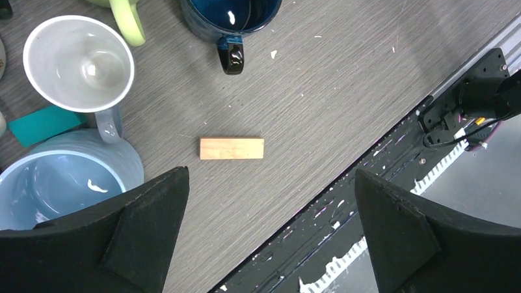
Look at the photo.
What's the distance to the teal block near (41, 125) from the camera position, in centimetres? Roughly is fine.
25
Tell me how much farther the gripper must advance to line up with the white cup near (78, 61). In centimetres, please. Roughly is fine.
14
